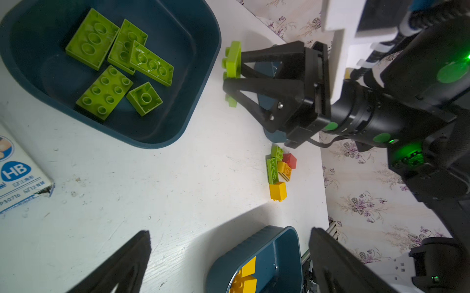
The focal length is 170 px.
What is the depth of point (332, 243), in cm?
7.8
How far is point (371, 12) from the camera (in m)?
0.102
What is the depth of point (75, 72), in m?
0.196
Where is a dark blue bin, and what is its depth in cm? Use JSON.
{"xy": [273, 237], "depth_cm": 33.4}
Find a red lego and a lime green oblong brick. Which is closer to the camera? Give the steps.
Red lego: pixel (289, 159), depth: about 48.5 cm
Lime green oblong brick: pixel (88, 46), depth: about 20.0 cm
Comparison: 20.0 < 48.5
Closer to the camera: lime green oblong brick
